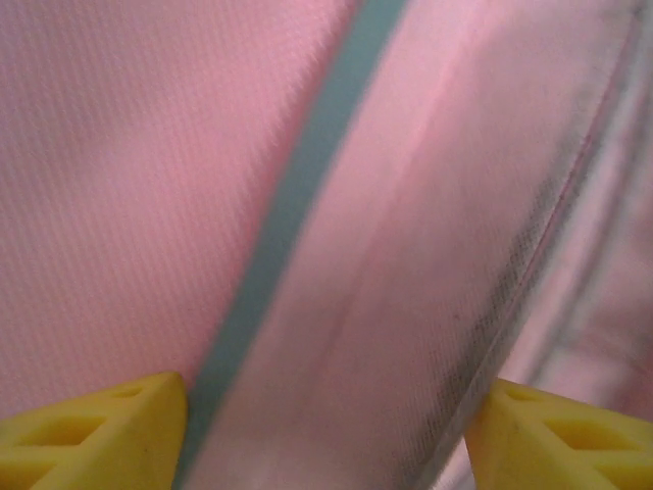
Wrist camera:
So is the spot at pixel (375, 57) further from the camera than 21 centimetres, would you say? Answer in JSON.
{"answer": false}
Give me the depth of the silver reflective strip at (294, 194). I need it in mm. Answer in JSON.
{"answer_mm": 93}
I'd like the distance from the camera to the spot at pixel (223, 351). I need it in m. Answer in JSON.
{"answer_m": 0.095}
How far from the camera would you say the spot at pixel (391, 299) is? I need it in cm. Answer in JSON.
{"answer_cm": 9.4}
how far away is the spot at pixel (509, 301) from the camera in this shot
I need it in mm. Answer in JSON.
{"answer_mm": 86}
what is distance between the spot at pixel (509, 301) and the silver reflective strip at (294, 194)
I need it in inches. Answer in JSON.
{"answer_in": 2.1}
